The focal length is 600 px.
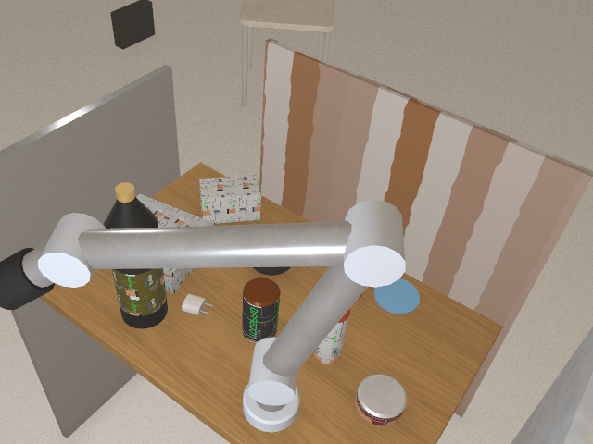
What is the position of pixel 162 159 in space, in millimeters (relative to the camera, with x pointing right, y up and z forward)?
(-337, 157, 1508)

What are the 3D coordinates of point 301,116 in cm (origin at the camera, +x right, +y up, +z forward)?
(1.3, 27.9, 157.8)

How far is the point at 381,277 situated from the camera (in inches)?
28.39

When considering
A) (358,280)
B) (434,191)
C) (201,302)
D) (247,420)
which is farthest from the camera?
(434,191)

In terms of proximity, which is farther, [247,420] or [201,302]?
[201,302]

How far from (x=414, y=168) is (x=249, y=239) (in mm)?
792

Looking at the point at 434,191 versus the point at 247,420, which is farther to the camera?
the point at 434,191

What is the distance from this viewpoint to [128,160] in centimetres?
140.2

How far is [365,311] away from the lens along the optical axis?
1.197 m

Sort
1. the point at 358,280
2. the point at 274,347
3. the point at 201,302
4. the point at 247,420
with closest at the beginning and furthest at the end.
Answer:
1. the point at 358,280
2. the point at 274,347
3. the point at 247,420
4. the point at 201,302

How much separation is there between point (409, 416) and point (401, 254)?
18.13 inches

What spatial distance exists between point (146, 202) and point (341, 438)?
2.086ft

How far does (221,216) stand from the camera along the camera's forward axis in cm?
133.2

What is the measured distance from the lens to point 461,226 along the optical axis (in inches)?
57.59

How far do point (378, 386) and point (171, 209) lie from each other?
56.6cm

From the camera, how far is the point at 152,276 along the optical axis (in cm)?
104.3

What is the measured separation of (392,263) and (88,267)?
418 millimetres

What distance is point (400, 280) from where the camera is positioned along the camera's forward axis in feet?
4.123

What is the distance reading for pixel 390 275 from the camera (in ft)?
2.350

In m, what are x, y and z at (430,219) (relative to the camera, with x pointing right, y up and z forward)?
(0.337, 0.006, 1.511)

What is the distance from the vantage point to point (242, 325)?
3.690 feet

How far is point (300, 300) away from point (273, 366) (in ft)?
1.017
